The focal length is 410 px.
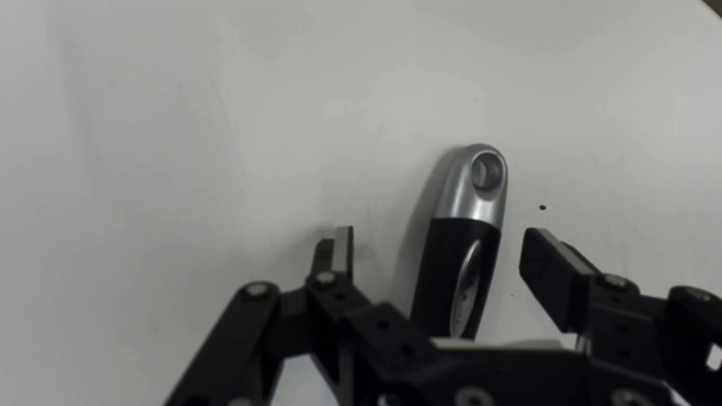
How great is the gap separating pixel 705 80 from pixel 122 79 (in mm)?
270

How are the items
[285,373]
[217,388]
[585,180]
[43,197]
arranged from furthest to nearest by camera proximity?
[585,180], [285,373], [43,197], [217,388]

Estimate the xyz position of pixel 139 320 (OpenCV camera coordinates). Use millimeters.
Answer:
(-83, 44, 156)

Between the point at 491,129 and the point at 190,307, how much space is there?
0.147 metres

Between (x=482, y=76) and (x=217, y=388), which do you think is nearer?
(x=217, y=388)

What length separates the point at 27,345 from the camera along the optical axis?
14.8cm

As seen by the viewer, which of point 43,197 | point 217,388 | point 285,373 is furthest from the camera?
point 285,373

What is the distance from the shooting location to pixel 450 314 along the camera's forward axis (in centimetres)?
15.5

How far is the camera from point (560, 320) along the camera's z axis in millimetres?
137

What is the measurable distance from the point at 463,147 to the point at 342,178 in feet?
0.185

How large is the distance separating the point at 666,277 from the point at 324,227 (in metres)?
0.181

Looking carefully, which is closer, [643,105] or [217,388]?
[217,388]

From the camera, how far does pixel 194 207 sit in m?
0.158

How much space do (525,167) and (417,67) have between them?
6.8cm

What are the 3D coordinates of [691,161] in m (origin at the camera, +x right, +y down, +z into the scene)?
(0.170, -0.021, 0.213)

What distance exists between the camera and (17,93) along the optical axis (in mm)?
142

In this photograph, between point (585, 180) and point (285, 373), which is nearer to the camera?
point (285, 373)

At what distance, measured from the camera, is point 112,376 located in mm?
155

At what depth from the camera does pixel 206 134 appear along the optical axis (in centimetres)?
15.7

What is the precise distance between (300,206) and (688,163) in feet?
0.653

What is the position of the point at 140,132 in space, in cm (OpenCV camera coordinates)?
(-8.1, -2.6, 15.2)

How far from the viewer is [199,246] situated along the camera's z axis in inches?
6.28

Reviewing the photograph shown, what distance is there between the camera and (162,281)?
0.157 m
